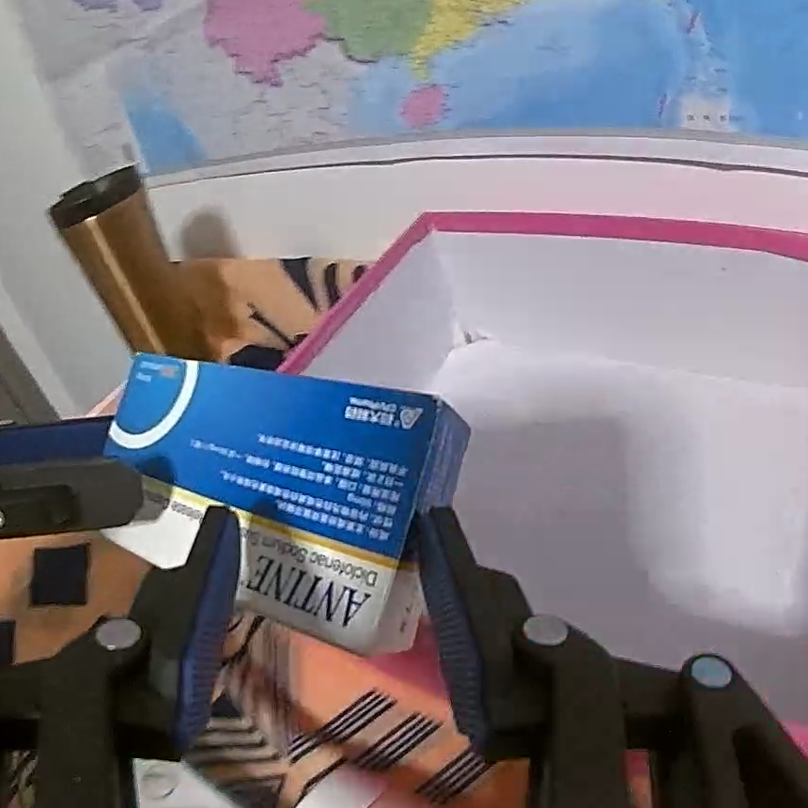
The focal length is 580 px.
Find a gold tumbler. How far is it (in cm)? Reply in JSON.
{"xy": [104, 219], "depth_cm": 40.5}
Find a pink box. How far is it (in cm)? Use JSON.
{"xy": [710, 452], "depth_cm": 26.2}
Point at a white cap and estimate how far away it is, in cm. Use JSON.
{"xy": [334, 804], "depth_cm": 17.6}
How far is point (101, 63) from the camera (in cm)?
51.7
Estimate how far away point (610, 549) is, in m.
0.25
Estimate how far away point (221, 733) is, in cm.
24.3
